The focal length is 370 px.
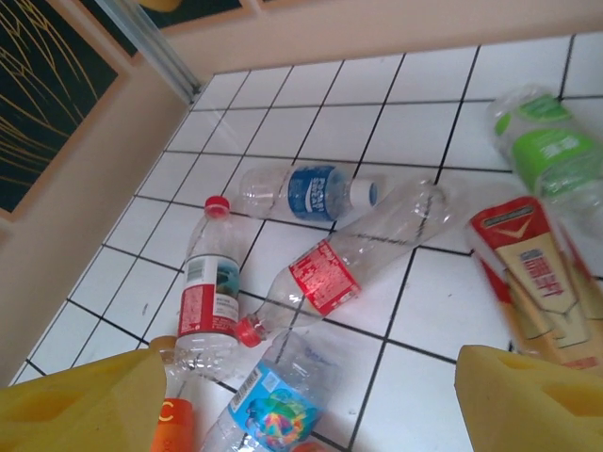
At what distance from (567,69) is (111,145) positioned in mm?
708

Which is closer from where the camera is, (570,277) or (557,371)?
(557,371)

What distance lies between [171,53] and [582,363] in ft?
2.621

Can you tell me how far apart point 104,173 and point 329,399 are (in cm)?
59.4

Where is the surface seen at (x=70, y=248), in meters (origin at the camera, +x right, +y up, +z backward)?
(-0.407, -0.032, -0.650)

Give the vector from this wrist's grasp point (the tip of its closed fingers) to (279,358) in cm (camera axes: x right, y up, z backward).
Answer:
(-2.1, -7.4, -22.0)

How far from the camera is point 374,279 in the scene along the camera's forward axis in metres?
0.381

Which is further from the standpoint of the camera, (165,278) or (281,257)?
(165,278)

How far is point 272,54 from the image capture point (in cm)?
64.7

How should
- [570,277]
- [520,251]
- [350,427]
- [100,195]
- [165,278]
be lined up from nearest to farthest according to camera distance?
[570,277], [520,251], [350,427], [165,278], [100,195]

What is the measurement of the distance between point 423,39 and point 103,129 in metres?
0.562

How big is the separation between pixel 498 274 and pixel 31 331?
2.301 ft

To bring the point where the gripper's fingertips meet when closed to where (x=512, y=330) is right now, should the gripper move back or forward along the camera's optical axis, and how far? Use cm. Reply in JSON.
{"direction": "forward", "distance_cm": 17.1}

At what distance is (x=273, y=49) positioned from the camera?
2.092ft

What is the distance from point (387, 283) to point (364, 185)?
4.08 inches

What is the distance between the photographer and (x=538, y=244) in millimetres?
267

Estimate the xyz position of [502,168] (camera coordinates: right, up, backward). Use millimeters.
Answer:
(207, 64, -381)

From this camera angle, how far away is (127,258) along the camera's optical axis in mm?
574

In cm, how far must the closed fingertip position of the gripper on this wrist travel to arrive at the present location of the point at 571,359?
21.6

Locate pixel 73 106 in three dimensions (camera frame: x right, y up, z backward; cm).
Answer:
(-39.1, 21.1, -63.1)

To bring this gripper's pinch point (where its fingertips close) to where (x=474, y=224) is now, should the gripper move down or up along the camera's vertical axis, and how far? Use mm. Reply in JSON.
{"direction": "up", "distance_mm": 39}

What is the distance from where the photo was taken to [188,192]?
0.592 metres

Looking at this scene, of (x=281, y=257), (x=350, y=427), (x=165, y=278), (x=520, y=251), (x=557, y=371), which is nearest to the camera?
(x=557, y=371)

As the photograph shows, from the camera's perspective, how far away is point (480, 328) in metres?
0.316

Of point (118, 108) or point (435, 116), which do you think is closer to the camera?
point (435, 116)

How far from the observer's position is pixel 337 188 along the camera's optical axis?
1.309 feet

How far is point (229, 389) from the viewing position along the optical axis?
0.389 meters
